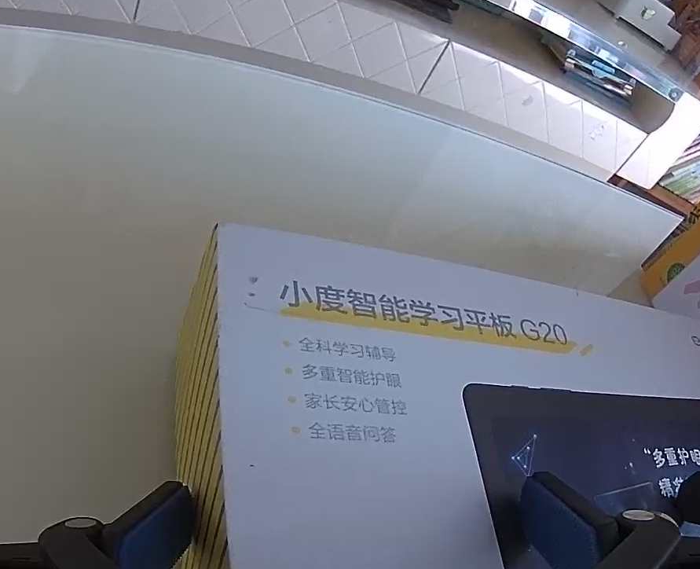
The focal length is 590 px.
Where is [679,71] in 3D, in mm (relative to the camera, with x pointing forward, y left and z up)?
(1201, -795, 545)

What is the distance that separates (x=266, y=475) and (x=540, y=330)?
108 mm

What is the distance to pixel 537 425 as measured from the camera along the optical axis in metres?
0.163

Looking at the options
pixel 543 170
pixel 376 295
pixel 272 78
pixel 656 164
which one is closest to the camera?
pixel 376 295

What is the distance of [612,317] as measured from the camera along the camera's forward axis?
211mm

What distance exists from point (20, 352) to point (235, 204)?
0.403 feet

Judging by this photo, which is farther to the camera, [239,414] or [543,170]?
[543,170]

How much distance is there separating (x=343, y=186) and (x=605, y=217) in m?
0.234

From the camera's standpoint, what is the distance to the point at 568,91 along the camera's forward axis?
1.114 meters

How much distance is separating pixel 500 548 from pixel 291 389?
0.066 m

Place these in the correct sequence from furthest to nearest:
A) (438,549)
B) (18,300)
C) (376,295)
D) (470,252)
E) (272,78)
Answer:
1. (272,78)
2. (470,252)
3. (18,300)
4. (376,295)
5. (438,549)

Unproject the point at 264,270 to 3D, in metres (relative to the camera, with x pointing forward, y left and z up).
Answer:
(0.159, 0.023, 0.004)

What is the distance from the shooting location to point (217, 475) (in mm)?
124

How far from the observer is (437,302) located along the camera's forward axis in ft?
0.578

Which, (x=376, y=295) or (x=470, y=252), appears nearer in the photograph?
(x=376, y=295)

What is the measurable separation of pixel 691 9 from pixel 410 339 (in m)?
1.597

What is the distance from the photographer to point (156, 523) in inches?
4.38

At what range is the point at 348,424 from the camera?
139 millimetres

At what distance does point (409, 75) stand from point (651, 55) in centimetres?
62.9

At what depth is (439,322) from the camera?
6.74 inches

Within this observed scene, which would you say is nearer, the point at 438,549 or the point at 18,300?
the point at 438,549

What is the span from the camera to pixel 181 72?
32.1cm

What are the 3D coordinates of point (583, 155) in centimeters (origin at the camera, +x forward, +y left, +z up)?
(123.3, -52.5, 30.3)
